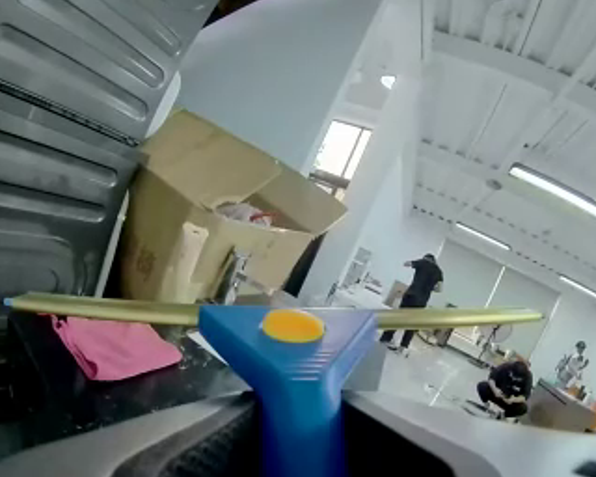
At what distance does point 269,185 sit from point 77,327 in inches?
40.26

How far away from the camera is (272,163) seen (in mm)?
752

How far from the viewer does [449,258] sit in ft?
15.62

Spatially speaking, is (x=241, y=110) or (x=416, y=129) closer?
(x=241, y=110)

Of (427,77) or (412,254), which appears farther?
(412,254)

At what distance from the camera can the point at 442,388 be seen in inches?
123.13

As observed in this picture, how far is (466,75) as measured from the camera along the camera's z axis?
6.505 feet

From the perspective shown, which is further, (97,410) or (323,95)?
(323,95)

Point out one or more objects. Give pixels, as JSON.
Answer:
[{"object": "blade", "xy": [107, 310]}]

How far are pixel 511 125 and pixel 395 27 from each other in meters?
1.55

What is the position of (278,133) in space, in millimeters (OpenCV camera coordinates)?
(-100, -551, 1424)

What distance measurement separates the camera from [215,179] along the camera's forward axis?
69.9 cm

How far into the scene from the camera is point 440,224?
4837 mm

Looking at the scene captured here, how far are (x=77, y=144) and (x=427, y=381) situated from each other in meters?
4.05

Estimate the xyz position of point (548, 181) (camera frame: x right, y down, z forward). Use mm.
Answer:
(2347, -571, 2129)

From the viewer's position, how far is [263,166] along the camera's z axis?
73.9 cm

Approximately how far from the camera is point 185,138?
794mm

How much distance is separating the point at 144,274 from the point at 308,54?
1.40 metres
